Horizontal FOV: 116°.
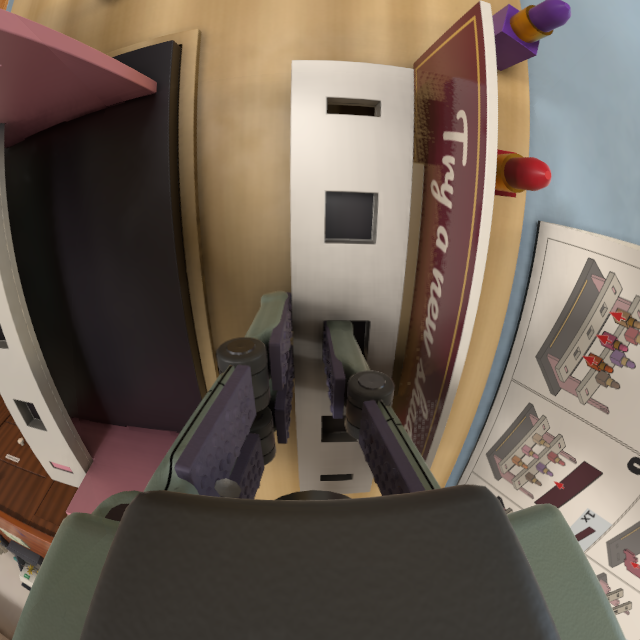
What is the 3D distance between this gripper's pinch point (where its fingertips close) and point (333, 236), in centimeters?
5.1

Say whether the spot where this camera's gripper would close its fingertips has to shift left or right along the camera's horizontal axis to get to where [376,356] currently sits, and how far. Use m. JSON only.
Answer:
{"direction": "right", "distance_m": 0.032}

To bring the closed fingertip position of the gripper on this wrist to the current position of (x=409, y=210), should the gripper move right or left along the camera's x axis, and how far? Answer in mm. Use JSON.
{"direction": "right", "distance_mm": 41}

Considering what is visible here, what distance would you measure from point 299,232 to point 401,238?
41mm

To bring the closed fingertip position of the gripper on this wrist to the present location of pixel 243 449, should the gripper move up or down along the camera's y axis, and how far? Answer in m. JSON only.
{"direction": "down", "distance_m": 0.024}

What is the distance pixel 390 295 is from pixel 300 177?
0.203 feet

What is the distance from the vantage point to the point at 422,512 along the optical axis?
0.063 ft

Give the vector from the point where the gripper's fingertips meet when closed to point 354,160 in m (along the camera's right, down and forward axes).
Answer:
(0.018, -0.076, -0.022)

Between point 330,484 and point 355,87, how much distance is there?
0.708 feet

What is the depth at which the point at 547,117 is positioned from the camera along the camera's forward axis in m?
0.129

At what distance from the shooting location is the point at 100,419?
0.180 meters

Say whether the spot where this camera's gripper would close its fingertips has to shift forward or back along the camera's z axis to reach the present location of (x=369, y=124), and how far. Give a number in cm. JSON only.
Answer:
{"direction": "back", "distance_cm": 2.8}

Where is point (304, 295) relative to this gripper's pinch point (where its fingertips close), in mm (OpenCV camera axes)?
(-1, -25, 0)

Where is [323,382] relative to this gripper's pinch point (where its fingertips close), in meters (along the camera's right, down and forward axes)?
(0.007, 0.016, 0.020)

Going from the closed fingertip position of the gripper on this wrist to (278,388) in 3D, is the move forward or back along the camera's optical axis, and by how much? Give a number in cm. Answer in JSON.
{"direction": "back", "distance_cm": 3.0}

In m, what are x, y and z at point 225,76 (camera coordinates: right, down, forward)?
(-0.045, -0.116, 0.114)

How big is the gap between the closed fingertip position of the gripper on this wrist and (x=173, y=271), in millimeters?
76

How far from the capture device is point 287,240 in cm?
15.1

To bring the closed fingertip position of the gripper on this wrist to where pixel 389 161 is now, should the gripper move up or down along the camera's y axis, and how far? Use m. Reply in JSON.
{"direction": "up", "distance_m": 0.076}

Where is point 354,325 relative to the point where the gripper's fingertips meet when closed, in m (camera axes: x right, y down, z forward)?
(0.021, -0.012, 0.016)
